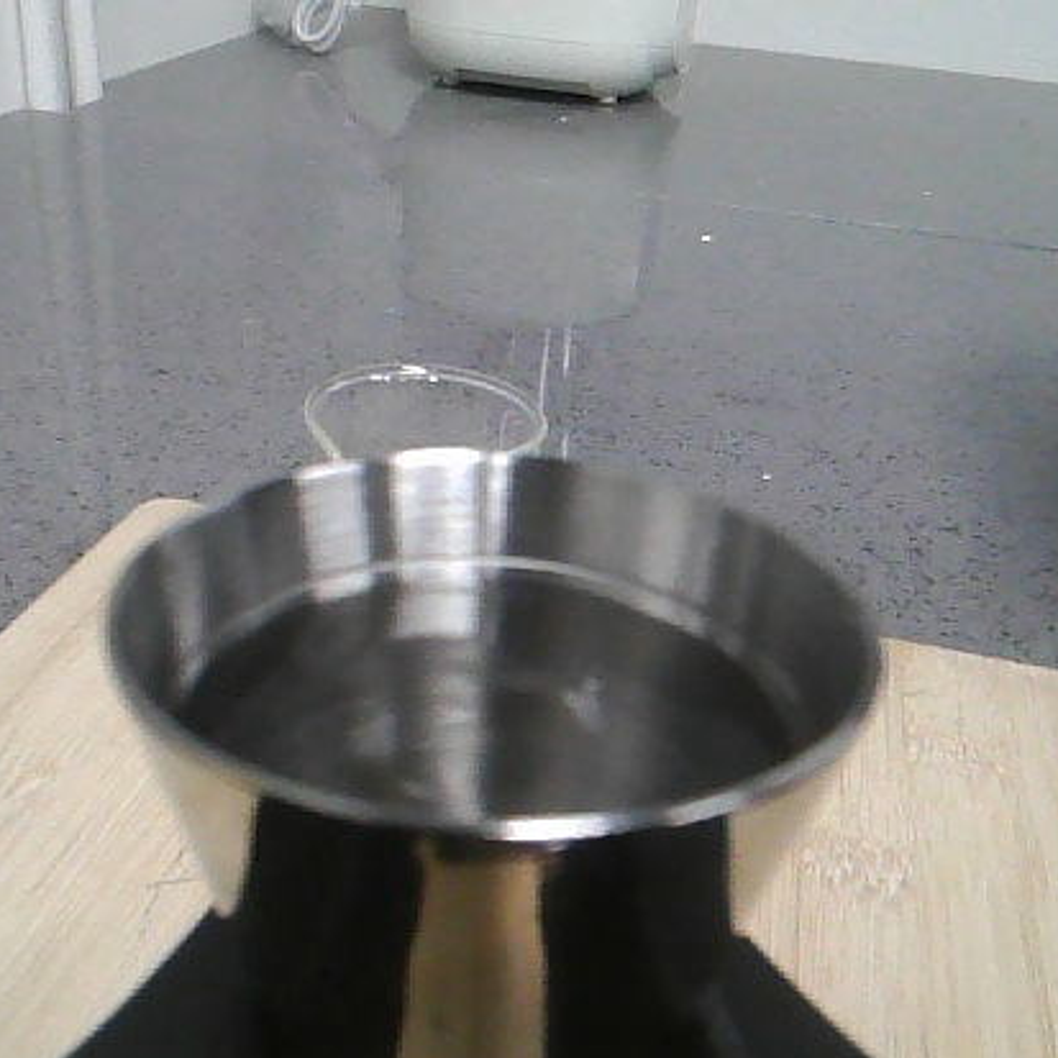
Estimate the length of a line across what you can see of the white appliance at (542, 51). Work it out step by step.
Real span ≈ 19.6 cm
Opposite edges: (418, 51), (685, 51)
Span in pixels = 685 − 418 = 267 px
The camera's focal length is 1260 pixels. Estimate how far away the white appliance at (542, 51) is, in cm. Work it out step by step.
Depth = focal length × real span ÷ span in pixels = 1260 × 19.6 ÷ 267 = 92.5 cm
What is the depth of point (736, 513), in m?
0.09
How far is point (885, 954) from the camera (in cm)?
22.3
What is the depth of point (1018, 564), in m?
0.38
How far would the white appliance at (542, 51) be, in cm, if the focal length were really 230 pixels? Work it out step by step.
Depth = focal length × real span ÷ span in pixels = 230 × 19.6 ÷ 267 = 16.9 cm
